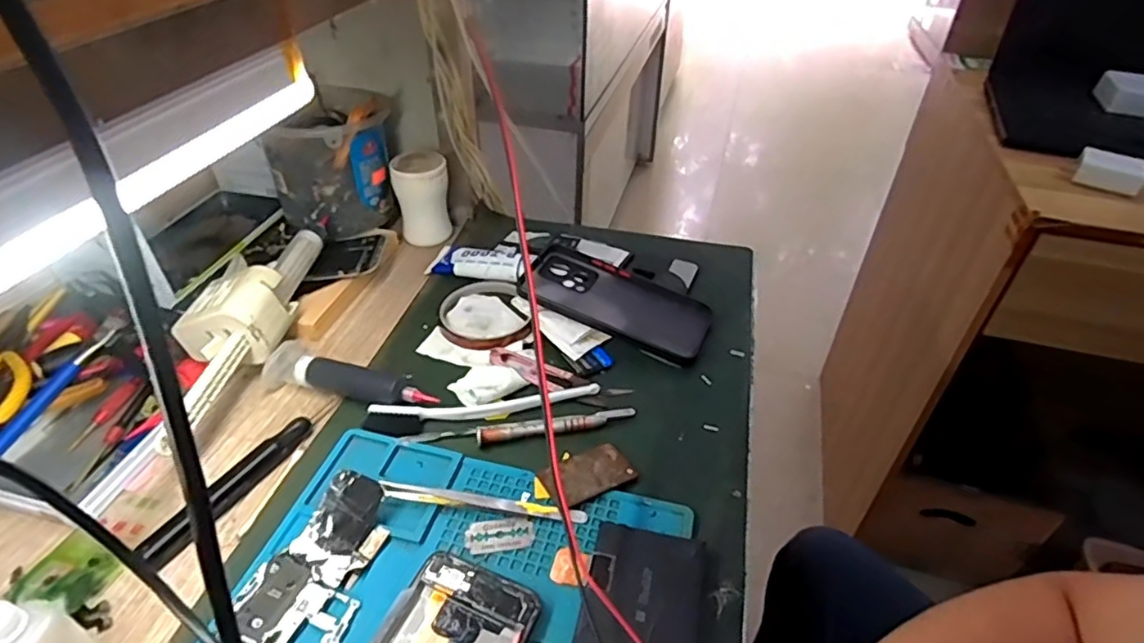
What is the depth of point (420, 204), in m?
0.599
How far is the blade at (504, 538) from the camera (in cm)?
38.0
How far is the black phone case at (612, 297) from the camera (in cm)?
53.6
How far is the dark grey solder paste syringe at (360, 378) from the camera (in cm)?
46.2
